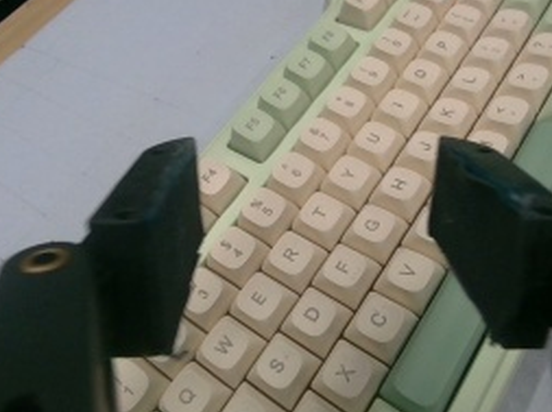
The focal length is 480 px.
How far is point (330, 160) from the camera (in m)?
0.184
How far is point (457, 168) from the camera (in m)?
0.099
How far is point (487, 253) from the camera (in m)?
0.088
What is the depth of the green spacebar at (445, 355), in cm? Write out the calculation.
Real size ~ 1.7 cm
Opposite edges: (413, 337), (466, 367)
Size in the image = sqrt((466 - 413)**2 + (367 - 337)**2) = 61 px
Depth = focal length * real size / size in the image = 480 * 1.7 / 61 = 13.4 cm
